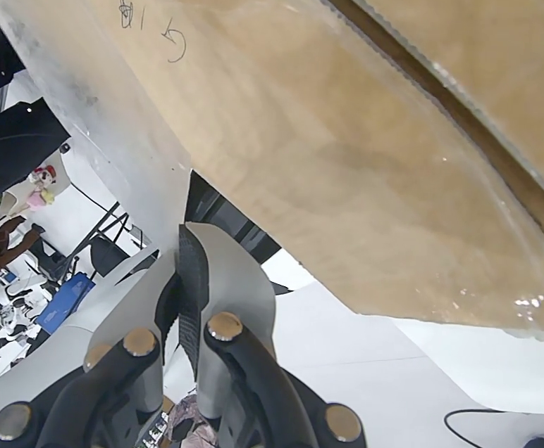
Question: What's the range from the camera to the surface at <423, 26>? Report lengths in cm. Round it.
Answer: 7 cm

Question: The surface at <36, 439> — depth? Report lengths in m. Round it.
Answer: 0.06 m

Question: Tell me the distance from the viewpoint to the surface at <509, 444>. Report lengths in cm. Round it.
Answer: 170 cm

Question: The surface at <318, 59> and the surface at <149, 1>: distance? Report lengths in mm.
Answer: 66 mm

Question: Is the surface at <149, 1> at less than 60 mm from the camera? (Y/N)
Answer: N

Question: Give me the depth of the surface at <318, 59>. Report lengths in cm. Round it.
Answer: 10 cm

